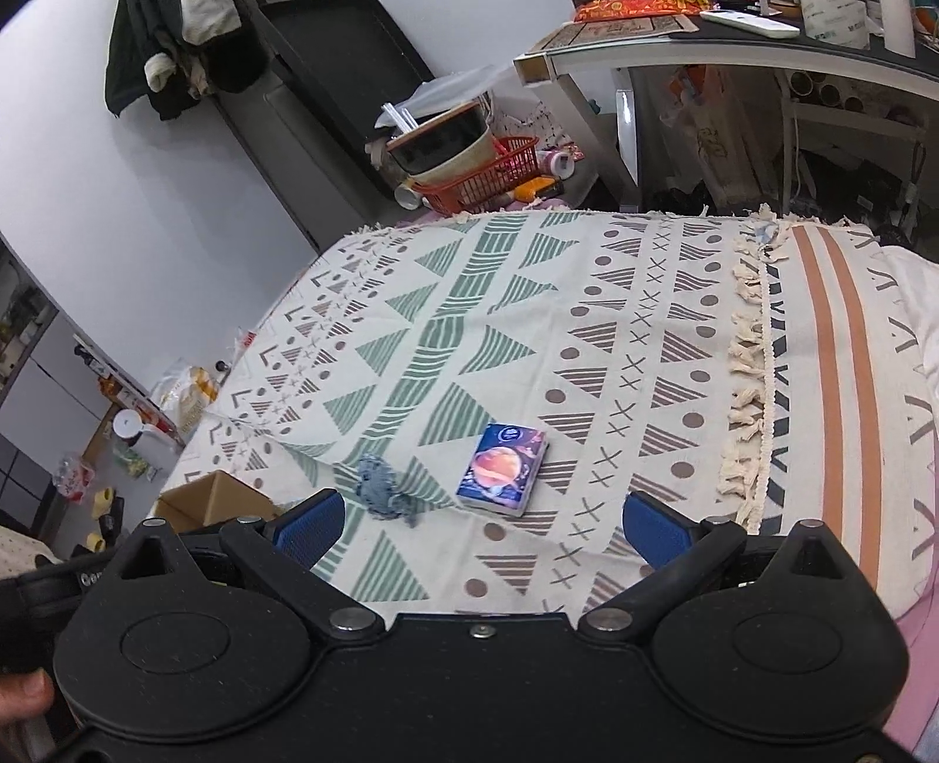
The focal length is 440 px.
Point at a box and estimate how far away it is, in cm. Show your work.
Pixel: (497, 480)
Opposite edges: (472, 457), (534, 478)
Span in pixels = sqrt((534 - 472)^2 + (478 - 457)^2) = 65 px
True span ≈ 5.1 cm
Depth = focal length * true span / span in pixels = 440 * 5.1 / 65 = 34.5 cm
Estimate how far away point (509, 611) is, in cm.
27.8
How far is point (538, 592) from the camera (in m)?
0.28
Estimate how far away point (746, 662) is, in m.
0.04
